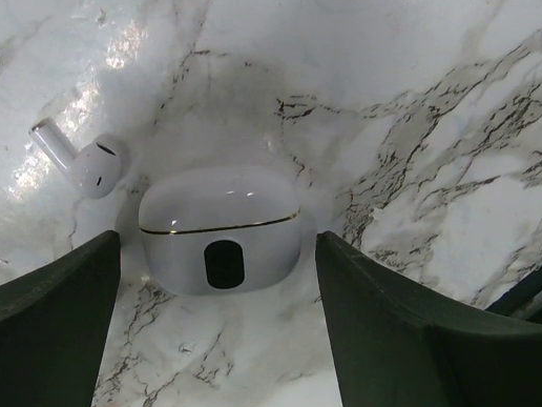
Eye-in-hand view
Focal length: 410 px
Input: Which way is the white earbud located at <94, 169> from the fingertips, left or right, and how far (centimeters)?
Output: 3.9cm left
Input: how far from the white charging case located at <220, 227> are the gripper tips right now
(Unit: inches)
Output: Approx. 0.9in
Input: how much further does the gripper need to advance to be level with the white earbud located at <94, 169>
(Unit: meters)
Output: Approx. 0.007m
